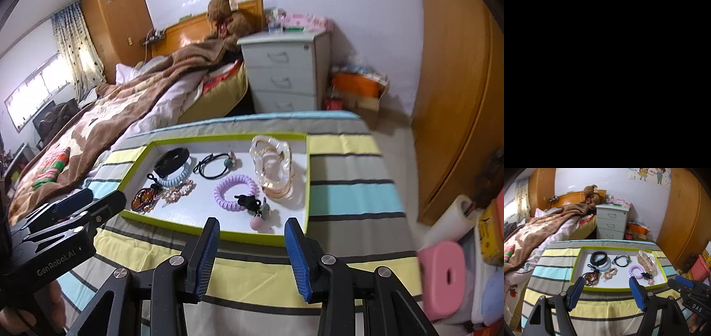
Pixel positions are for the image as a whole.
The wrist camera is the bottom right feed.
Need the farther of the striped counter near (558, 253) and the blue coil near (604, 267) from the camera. The striped counter
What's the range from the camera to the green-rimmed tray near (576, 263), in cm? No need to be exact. 22 centimeters
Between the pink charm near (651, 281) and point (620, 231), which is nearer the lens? The pink charm near (651, 281)
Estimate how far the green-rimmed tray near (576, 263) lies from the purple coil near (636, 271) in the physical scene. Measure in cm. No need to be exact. 19 centimeters
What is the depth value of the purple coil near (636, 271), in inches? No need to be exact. 10 inches
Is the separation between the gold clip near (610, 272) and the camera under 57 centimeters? Yes
